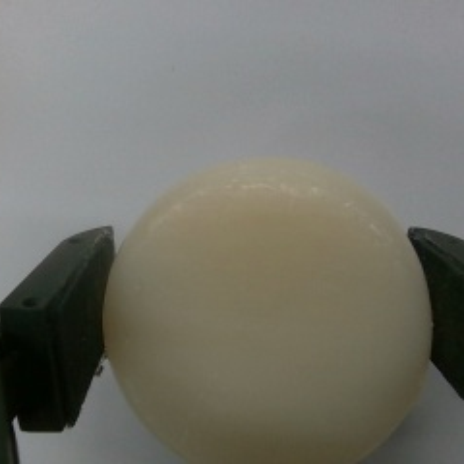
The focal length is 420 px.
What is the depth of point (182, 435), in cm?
8.4
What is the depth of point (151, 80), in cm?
12.1
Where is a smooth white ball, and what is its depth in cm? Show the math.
Position in the image: (267, 312)
Edges: (105, 311), (428, 311)
Span in the image = 428 - 105 = 323 px
Real span ~ 6.4 cm
Depth = focal length * real span / span in the image = 420 * 6.4 / 323 = 8.3 cm
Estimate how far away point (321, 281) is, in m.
0.08
